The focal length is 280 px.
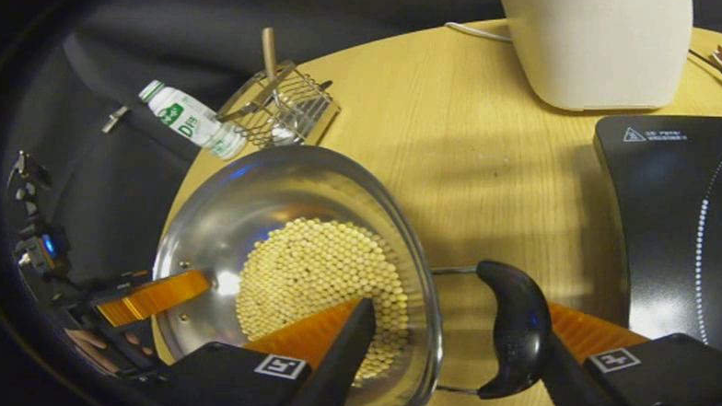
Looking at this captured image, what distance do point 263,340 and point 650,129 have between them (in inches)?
10.09

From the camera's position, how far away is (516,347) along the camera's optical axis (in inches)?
3.11

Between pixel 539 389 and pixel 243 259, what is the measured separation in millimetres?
270

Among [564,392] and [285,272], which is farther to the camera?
[285,272]

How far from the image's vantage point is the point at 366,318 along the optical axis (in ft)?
0.432

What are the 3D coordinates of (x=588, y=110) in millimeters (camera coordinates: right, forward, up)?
(189, 167, 97)

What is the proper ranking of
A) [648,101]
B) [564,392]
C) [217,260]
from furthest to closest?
[217,260] → [648,101] → [564,392]

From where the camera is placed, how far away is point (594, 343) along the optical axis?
6.1cm

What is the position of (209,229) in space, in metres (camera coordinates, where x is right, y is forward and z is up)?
(-0.153, 0.237, -0.027)

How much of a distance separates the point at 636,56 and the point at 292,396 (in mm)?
267

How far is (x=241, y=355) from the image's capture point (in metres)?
0.079

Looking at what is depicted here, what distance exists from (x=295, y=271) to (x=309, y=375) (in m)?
0.143

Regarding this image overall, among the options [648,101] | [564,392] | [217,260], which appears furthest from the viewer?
[217,260]

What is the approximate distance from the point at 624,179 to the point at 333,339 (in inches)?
6.83

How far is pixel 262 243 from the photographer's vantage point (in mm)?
244

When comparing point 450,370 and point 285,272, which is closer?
point 450,370

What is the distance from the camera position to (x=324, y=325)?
0.119m

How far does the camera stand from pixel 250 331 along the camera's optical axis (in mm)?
214

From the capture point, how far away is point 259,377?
0.066 metres

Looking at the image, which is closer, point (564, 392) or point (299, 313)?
point (564, 392)

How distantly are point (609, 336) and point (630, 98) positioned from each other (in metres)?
0.197

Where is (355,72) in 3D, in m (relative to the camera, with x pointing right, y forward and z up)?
(-0.022, 0.375, 0.220)

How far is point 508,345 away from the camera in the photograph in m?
0.081
